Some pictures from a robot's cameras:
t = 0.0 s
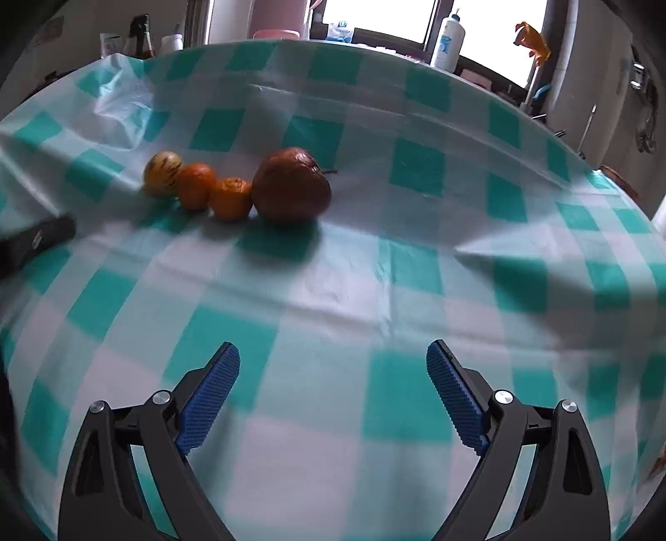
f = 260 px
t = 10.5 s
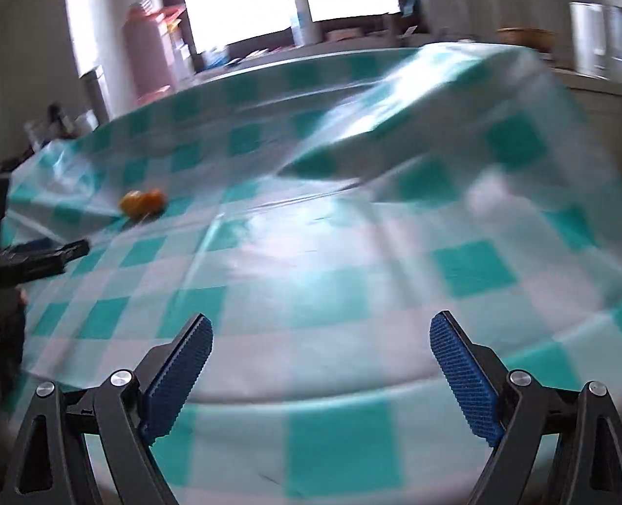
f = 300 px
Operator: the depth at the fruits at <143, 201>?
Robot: 16.4 in
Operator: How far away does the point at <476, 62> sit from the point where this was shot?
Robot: 10.1 in
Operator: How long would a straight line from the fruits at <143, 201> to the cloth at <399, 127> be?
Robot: 15.1 in
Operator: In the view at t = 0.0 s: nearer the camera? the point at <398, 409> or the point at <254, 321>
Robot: the point at <398, 409>
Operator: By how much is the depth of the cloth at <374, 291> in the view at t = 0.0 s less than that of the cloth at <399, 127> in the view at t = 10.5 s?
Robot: 5.0 in
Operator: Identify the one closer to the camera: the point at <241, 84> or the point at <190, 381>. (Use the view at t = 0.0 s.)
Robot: the point at <190, 381>
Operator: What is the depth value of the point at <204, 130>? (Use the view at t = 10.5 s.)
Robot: 18.4 in
